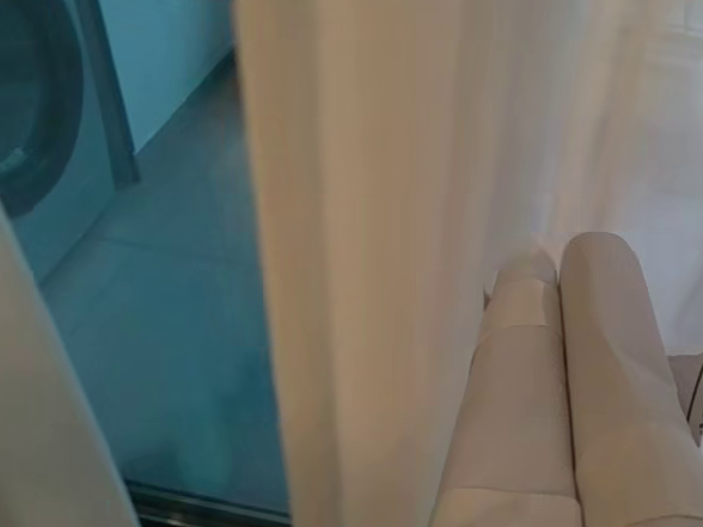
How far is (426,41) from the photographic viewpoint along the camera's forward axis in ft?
1.34

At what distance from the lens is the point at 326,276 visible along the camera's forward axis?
51.5 cm

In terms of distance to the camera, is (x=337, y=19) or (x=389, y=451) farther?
(x=389, y=451)

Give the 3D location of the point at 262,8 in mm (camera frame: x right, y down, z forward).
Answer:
(-42, -126, 405)

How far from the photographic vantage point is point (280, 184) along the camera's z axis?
18.66 inches

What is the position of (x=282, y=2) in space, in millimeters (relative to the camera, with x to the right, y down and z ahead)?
(-31, -127, 399)

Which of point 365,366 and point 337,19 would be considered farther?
point 365,366

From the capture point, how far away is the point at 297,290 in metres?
0.53

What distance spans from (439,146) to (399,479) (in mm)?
330

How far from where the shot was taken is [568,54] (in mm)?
418

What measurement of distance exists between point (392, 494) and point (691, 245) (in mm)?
343

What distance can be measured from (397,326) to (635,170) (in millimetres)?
193

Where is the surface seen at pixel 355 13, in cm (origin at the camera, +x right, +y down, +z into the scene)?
(0.4, -12.4, 39.7)

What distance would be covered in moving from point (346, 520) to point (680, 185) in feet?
1.39

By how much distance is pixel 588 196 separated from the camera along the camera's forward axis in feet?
1.56

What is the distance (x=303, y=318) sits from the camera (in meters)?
0.54

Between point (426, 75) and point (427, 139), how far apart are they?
0.04m

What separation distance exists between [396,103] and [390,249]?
0.10 meters

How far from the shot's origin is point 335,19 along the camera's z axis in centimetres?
40.1

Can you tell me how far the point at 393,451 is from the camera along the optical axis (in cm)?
63.3
